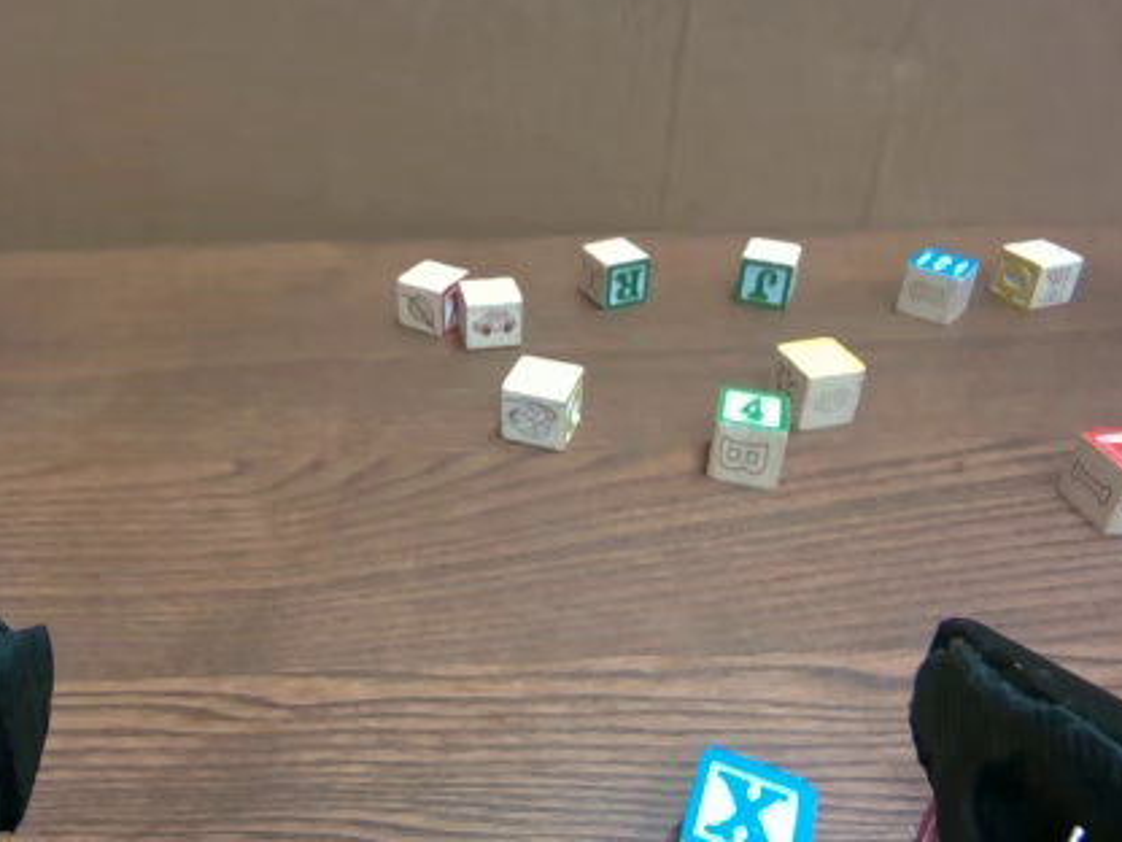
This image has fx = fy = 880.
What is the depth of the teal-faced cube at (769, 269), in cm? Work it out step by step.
Actual size ≈ 3.9 cm
Edge pixels: (763, 306), (774, 240)
Apparent size = √((774 − 763)² + (306 − 240)²) = 67 px
Depth = focal length × actual size ÷ apparent size = 880 × 3.9 ÷ 67 = 51.2 cm
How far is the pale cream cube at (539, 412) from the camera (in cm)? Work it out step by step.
Actual size ≈ 3.8 cm
Edge pixels: (534, 443), (549, 361)
Apparent size = √((549 − 534)² + (443 − 361)²) = 83 px
Depth = focal length × actual size ÷ apparent size = 880 × 3.8 ÷ 83 = 40.3 cm
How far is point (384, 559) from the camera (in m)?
0.34
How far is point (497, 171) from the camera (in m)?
0.61
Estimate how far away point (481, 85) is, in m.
0.58
